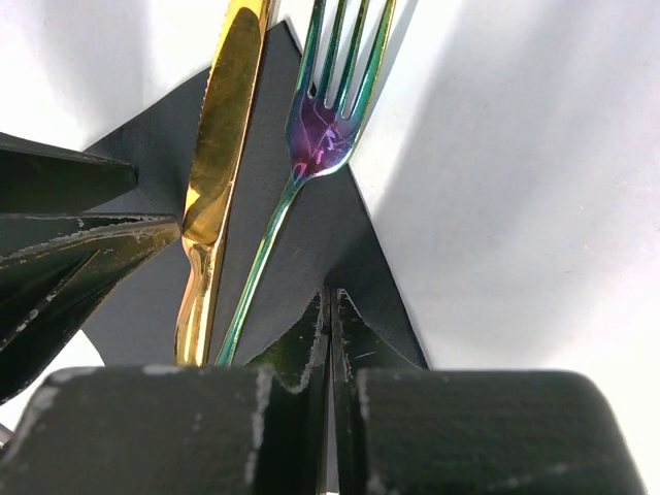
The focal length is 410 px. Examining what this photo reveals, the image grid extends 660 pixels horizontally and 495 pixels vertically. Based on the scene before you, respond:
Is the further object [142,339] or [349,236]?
[142,339]

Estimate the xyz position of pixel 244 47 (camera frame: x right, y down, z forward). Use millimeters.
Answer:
(-28, -63, 125)

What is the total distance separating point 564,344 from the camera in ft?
0.42

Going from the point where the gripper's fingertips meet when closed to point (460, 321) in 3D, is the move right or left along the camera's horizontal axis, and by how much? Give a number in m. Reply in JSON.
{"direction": "right", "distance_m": 0.045}

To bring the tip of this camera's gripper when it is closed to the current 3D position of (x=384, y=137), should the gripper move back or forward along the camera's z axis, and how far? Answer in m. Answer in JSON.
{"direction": "back", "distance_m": 0.025}

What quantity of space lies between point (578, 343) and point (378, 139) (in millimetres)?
90

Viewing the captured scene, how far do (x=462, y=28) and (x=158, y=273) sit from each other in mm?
164

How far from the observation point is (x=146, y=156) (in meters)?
0.17

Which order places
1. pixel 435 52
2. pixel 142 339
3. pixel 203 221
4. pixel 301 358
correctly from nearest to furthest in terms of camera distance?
pixel 301 358 → pixel 435 52 → pixel 203 221 → pixel 142 339

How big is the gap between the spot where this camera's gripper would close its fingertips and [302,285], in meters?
0.02

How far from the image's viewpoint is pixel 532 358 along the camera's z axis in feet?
0.44

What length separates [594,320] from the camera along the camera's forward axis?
122 mm

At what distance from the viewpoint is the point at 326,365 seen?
3.32 inches

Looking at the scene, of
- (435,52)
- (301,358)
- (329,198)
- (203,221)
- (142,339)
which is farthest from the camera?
(142,339)

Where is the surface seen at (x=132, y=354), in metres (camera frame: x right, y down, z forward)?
(-0.117, 0.060, 0.232)

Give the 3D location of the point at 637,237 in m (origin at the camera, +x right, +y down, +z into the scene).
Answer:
(0.082, -0.003, 0.108)

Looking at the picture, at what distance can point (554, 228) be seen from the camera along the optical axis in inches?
4.55

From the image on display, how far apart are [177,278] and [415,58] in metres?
0.14

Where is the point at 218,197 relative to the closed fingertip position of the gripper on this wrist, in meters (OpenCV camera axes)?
(-0.043, -0.037, 0.005)

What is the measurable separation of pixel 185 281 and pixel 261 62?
0.11 meters

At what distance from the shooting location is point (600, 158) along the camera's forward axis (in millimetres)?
104

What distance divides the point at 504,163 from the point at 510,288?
0.04 m

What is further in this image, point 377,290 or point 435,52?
point 377,290

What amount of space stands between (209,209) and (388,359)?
0.337ft

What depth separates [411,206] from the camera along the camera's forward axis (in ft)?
0.43

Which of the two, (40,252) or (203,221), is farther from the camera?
(203,221)

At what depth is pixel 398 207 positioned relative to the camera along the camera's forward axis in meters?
0.13
